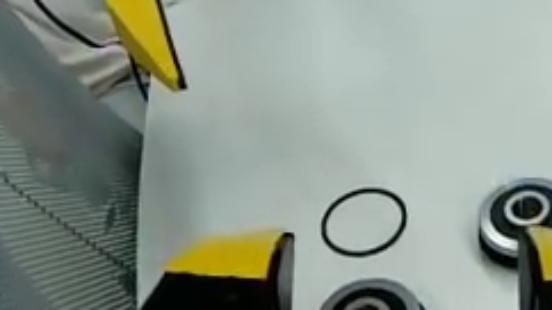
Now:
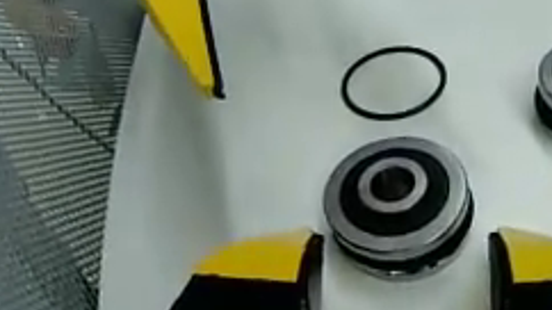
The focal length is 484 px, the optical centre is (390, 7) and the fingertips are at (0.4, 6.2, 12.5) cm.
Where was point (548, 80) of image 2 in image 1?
[486, 224]
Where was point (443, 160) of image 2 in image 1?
[404, 298]
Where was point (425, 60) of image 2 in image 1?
[389, 200]
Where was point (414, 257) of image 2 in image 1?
out of view
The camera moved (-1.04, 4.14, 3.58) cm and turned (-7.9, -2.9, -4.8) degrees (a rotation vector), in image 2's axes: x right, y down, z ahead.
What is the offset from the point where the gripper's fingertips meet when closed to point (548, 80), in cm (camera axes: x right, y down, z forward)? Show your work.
In image 1: (486, 224)
Lens distortion: too large to triangulate
Depth by eye ≈ 15.3 cm
Right of the camera ≈ 5.2 cm
Down from the camera ≈ 2.4 cm
Offset = (right, down, depth) − fingertips = (5.2, 2.4, 15.3) − (0.4, 6.2, 12.5) = (4.8, -3.8, 2.8) cm
Is that point where the fingertips would close? no
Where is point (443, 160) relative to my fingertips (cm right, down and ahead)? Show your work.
In image 1: (404, 298)
Lens distortion: too large to triangulate
Depth by eye ≈ 13.3 cm
Right of the camera ≈ 1.5 cm
Down from the camera ≈ 4.4 cm
Offset = (right, down, depth) − fingertips = (1.5, 4.4, 13.3) − (0.4, 6.2, 12.5) = (1.1, -1.8, 0.8) cm
Is that point where the fingertips would close? maybe
